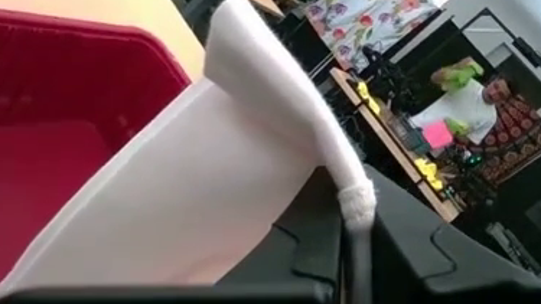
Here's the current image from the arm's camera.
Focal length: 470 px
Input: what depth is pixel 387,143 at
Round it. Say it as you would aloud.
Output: Ten feet.
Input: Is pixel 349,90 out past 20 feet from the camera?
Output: No.
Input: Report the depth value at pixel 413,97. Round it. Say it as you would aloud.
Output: Twelve feet.
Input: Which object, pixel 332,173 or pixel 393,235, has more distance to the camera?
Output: Pixel 332,173.
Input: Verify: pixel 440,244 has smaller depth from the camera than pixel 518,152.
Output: Yes.
